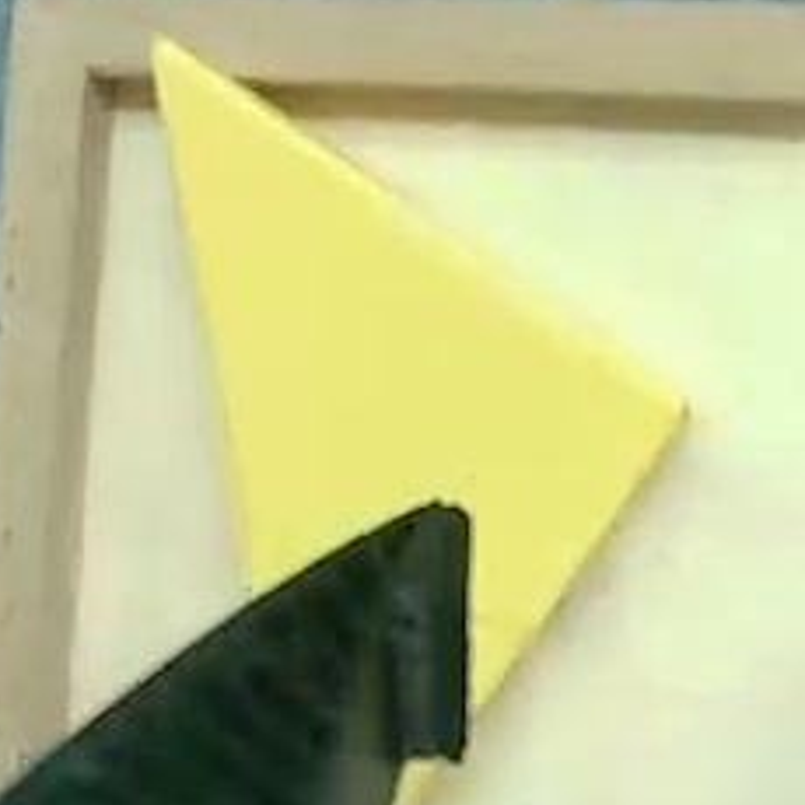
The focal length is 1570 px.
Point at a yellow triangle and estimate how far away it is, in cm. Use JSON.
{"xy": [376, 365], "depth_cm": 16.4}
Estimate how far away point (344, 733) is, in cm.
10.0
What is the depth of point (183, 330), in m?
0.169
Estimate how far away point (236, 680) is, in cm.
10.2
